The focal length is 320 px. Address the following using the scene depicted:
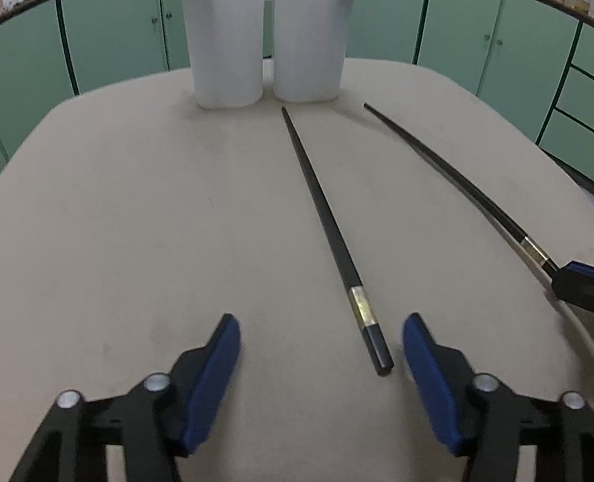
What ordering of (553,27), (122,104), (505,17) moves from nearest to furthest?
(122,104)
(553,27)
(505,17)

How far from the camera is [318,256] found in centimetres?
15.8

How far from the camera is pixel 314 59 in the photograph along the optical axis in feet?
0.83

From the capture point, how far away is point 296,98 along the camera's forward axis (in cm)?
28.3

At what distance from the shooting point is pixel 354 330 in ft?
0.43

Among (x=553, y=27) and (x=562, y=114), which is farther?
(x=562, y=114)

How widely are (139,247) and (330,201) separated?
4.39 inches

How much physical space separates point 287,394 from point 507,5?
1.60 m

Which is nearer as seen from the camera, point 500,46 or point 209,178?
point 209,178

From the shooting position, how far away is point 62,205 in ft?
0.62

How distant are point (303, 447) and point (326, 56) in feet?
0.94

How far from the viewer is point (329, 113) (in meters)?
0.27

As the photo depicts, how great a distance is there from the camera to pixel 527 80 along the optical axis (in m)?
1.04

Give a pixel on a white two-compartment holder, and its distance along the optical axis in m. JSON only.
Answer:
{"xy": [304, 42], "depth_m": 0.239}

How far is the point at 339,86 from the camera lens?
292 millimetres

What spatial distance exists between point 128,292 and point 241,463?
0.312 ft

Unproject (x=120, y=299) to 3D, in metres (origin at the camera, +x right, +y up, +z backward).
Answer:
(-0.086, -0.028, -0.139)

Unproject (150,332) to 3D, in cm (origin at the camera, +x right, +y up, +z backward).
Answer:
(-6.5, -4.0, -12.9)

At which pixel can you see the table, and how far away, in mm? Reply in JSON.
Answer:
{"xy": [109, 239], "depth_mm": 166}
